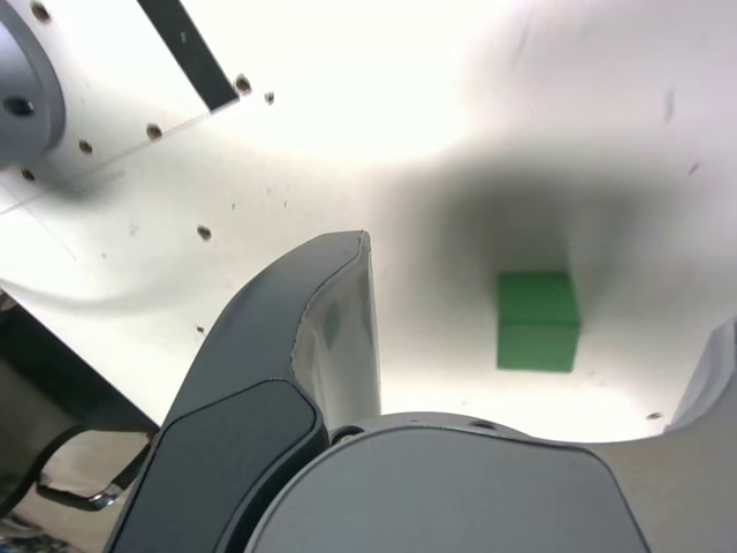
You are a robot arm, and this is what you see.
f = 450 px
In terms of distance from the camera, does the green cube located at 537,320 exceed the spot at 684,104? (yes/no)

yes

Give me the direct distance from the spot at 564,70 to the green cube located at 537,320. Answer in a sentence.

A straight line from the spot at 564,70 to the green cube located at 537,320 would be 120 mm long.

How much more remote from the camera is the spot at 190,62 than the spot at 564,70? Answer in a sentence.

The front-to-back separation from the spot at 564,70 back to the spot at 190,62 is 31 mm.

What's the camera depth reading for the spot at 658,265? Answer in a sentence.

The camera depth at the spot at 658,265 is 235 mm.

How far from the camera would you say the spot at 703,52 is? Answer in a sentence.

Looking through the camera, the spot at 703,52 is about 172 mm away.

